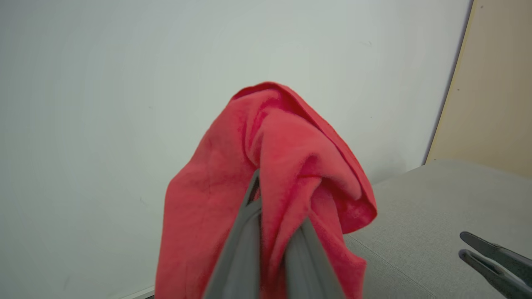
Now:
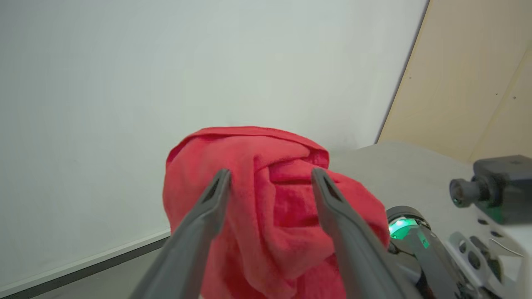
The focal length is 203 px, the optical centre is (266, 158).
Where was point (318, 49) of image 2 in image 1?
[361, 70]
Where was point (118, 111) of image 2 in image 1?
[182, 149]
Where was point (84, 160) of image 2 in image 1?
[153, 194]
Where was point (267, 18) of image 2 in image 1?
[310, 48]
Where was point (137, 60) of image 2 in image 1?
[198, 102]
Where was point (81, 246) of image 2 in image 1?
[146, 273]
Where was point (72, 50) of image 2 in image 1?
[146, 99]
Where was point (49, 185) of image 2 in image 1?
[123, 218]
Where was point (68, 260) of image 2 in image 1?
[135, 286]
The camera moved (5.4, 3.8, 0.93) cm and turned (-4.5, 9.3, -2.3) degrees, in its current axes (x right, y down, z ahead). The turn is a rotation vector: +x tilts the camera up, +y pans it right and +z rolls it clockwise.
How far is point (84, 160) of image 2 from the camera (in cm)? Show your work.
Same point in image 1: (153, 194)
Lens distortion: too large to triangulate
Estimated depth ~ 47.2 cm
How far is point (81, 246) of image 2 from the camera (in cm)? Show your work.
Same point in image 1: (146, 273)
Lens distortion: too large to triangulate
Estimated depth ~ 54.0 cm
